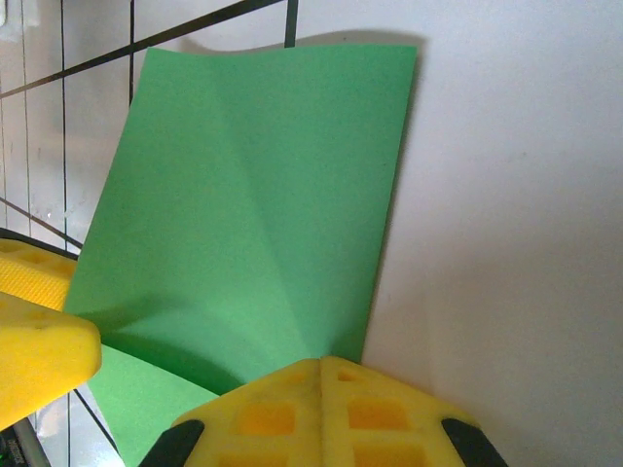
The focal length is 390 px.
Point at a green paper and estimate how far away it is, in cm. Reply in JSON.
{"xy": [228, 263], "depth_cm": 11.3}
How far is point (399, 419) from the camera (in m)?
0.069
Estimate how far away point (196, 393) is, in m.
0.119
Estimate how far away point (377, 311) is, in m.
0.086
